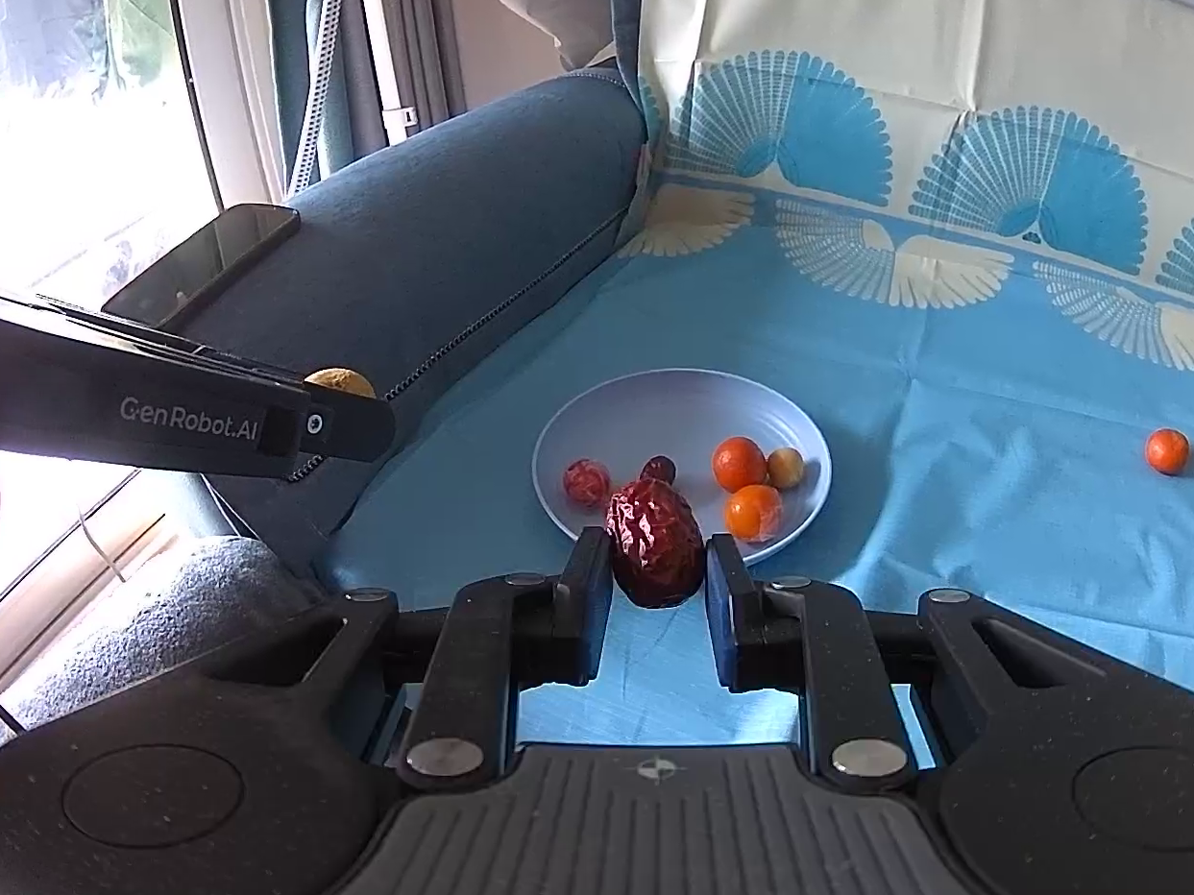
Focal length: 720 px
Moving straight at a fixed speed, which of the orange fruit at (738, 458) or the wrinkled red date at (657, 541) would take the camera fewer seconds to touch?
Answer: the wrinkled red date
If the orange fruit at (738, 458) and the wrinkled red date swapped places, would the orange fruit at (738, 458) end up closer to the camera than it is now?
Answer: yes
